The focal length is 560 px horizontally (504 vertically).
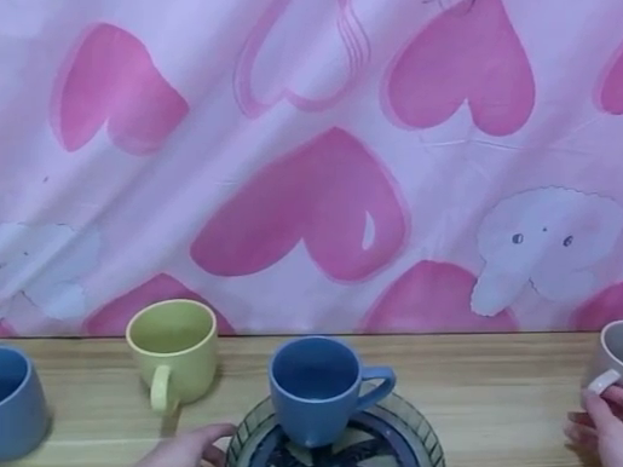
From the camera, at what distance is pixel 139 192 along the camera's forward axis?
594 mm

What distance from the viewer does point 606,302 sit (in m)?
0.710

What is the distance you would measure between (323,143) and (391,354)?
30.6 cm

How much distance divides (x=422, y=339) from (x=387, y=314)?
0.205ft

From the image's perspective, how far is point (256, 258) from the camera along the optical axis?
2.204ft

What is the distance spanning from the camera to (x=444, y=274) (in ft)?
2.234

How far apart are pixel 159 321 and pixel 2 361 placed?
145 millimetres

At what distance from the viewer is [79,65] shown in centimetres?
53.8

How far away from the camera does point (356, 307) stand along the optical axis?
700 mm

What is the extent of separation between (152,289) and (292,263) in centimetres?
17.1

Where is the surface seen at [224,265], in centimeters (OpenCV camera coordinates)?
(-10.2, 4.2, 67.2)

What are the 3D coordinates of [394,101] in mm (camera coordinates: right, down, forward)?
(85, -148, 572)

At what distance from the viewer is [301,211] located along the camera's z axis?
2.102 feet

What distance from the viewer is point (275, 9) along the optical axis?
0.530m

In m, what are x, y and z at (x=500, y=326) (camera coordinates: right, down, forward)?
(0.249, 0.137, 0.721)

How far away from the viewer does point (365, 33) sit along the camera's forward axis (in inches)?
19.77

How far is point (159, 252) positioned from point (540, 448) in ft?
1.624
